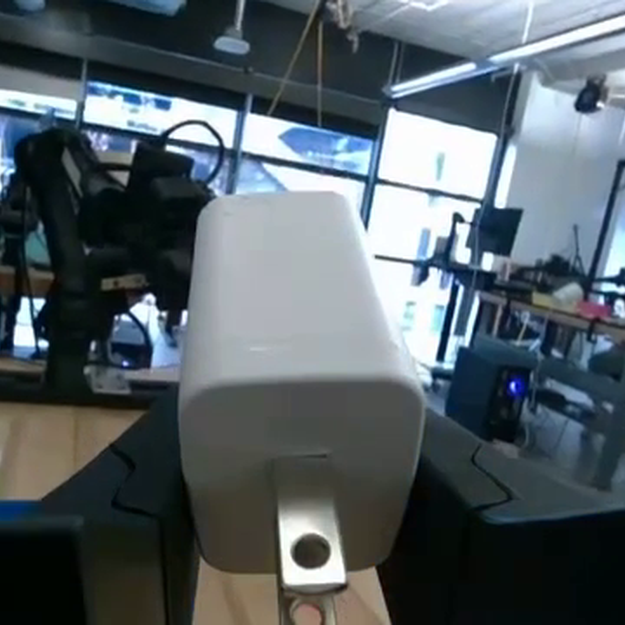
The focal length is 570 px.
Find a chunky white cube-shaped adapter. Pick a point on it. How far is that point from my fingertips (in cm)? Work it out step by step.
Where the fingertips would meet: at (288, 403), depth ≈ 10.9 cm
Chunky white cube-shaped adapter: at (287, 400), depth ≈ 6.4 cm
Forward = object depth − fingertip depth = 6.4 − 10.9 = -4.5 cm
Right of the fingertips ≈ -0.4 cm
Down from the fingertips ≈ -0.8 cm
Straight-line distance = √(forward² + right² + down²) = √((-4.5)² + (-0.4)² + (-0.8)²) = 4.6 cm
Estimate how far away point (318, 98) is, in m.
4.344
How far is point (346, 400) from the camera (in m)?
0.065
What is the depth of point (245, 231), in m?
0.086
